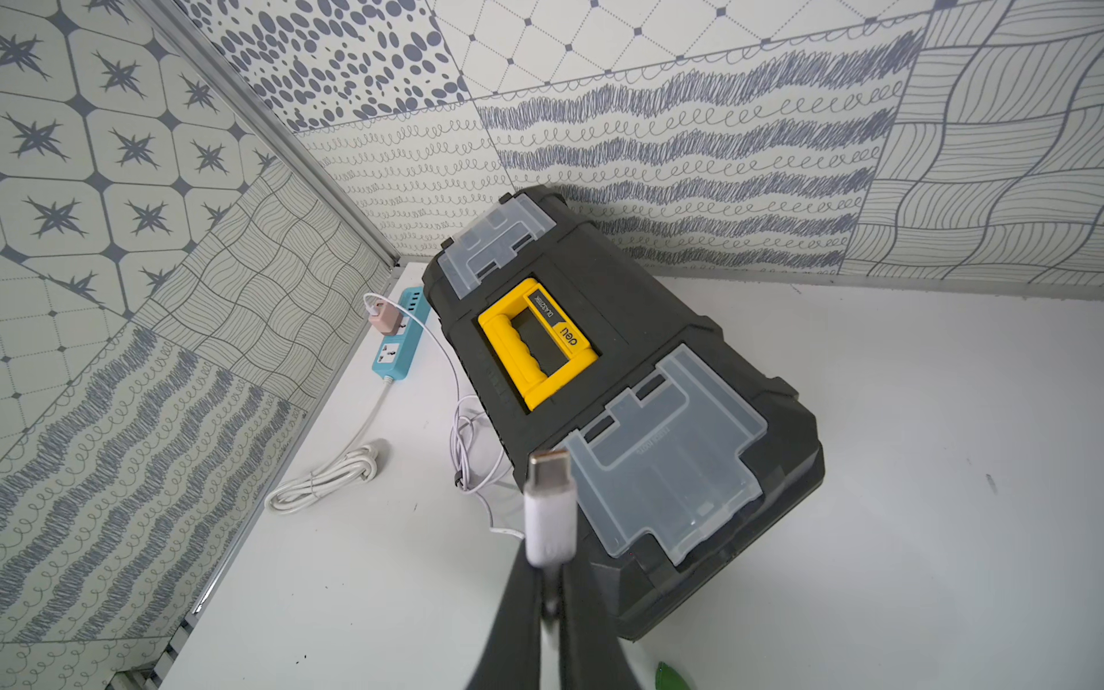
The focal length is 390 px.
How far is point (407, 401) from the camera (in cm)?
61.5
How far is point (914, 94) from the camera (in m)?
0.314
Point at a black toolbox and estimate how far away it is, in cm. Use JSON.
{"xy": [595, 298], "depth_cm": 35.0}
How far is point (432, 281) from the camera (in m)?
0.450
